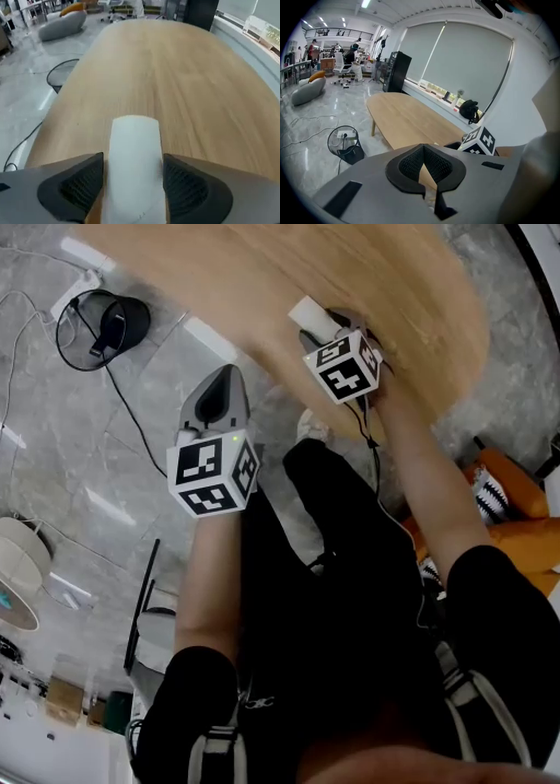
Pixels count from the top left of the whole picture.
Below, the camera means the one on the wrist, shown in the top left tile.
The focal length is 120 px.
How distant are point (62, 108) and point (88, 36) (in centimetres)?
178.2

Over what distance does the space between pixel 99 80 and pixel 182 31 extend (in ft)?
1.326

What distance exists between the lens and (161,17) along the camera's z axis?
2.248 meters

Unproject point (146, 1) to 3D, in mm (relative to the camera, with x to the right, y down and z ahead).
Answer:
(235, -3279, 2536)

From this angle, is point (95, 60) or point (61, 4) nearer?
point (95, 60)

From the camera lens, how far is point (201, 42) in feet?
1.066

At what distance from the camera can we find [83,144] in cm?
12.5

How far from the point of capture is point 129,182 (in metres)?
0.087

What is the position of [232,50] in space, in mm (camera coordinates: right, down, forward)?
(336, -210, 318)

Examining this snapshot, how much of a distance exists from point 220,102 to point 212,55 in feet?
0.614

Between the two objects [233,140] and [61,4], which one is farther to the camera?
[61,4]

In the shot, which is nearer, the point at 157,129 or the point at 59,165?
the point at 59,165

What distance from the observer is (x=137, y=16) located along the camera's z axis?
198.3 centimetres

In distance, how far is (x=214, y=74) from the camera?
218 mm

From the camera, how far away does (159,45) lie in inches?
11.15

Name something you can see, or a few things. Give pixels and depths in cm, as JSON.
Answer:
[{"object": "wooden table", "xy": [195, 83], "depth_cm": 19.8}]

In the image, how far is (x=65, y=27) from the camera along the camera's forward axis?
1.272 metres

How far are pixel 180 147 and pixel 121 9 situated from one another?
346.7 cm
